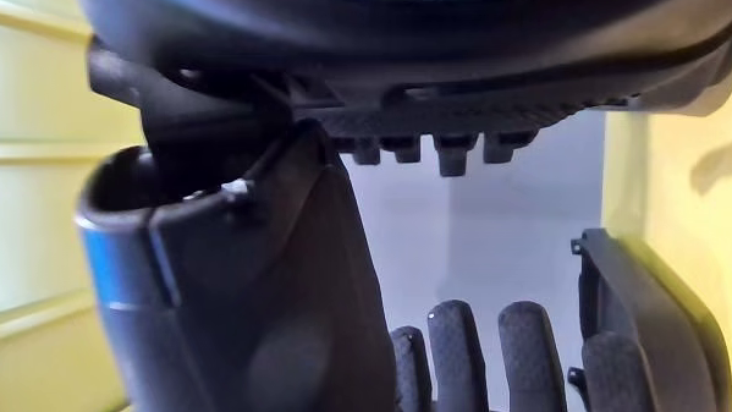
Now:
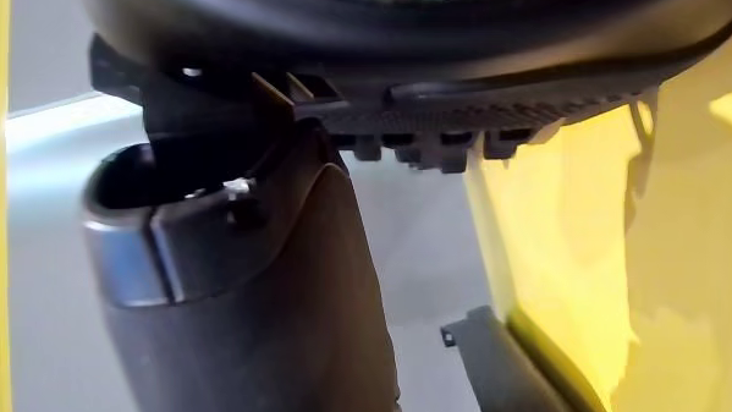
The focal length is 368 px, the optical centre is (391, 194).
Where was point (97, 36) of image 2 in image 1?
on the gripper
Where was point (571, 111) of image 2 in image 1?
on the gripper
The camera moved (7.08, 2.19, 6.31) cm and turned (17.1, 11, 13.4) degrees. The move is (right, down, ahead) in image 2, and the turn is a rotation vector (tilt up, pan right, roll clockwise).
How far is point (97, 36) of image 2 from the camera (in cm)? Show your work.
In image 1: it moves with the camera, so can't triangulate
Estimated depth ≈ 6.6 cm
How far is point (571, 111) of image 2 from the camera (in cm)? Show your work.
In image 1: it moves with the camera, so can't triangulate
Estimated depth ≈ 7.0 cm
